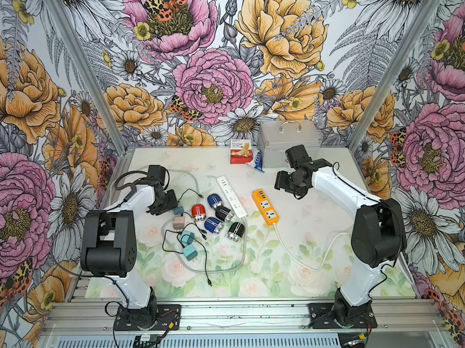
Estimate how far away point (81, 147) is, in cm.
92.7
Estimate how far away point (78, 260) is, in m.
0.91
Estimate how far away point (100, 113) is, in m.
1.06
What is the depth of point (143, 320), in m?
0.69
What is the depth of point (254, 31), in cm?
84.9
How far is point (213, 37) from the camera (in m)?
0.87
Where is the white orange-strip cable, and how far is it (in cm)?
(276, 232), 93.5 cm
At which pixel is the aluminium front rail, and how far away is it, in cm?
(249, 316), 78.1 cm
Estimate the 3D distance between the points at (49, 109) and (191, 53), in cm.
51.7
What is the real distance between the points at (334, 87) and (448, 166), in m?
0.49
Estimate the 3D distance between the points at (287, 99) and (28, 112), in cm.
92.5
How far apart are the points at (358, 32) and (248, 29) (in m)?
0.39
